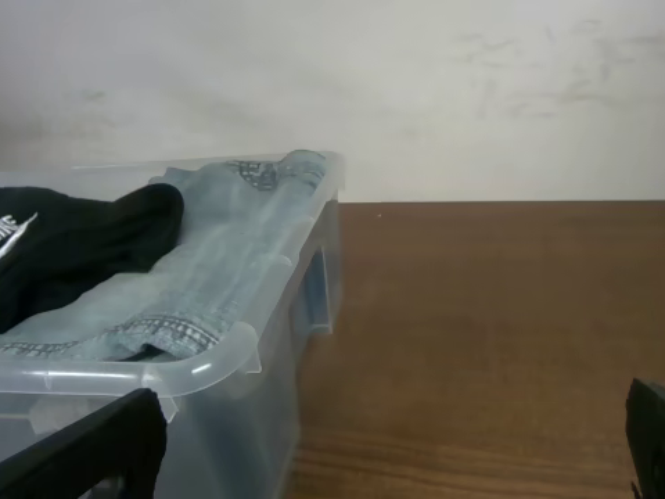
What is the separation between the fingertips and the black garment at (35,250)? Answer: 287 mm.
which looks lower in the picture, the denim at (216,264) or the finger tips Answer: The finger tips.
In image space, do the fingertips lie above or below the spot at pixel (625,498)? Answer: Above.
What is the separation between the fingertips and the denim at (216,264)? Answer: 193 mm.
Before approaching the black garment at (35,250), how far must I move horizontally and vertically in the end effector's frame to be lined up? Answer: 217 mm left, 47 mm down.
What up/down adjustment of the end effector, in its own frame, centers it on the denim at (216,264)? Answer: 46 mm down.
